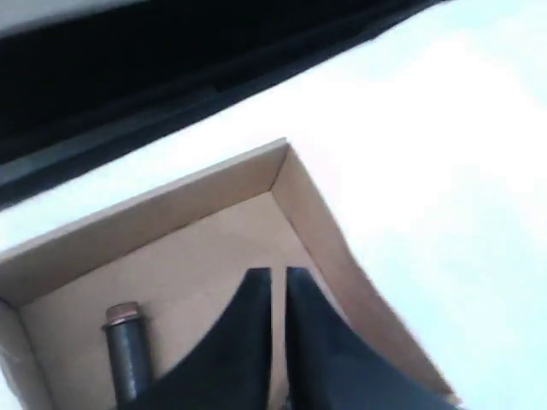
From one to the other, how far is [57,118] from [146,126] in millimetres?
49

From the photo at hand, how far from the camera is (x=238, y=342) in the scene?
79 millimetres

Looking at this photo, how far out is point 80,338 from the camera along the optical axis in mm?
209

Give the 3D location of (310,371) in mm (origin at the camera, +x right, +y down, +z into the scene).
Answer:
(6, 30, 70)

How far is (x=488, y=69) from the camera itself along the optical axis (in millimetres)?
362

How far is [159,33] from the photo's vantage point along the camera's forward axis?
280 millimetres

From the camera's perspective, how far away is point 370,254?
266 mm

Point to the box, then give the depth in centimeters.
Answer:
(172, 213), 22.2 centimeters

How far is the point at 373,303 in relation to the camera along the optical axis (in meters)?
0.215

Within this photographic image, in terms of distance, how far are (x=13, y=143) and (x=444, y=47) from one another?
1.071 feet

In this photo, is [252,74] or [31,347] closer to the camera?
[31,347]

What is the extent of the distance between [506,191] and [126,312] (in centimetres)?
27.0

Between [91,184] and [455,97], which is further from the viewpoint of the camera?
[455,97]

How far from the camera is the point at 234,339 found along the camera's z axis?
0.080 m

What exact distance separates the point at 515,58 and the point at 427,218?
19.7 centimetres

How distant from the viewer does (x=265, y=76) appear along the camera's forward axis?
0.307 m

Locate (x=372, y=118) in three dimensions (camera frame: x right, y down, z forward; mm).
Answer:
(71, -50, 308)
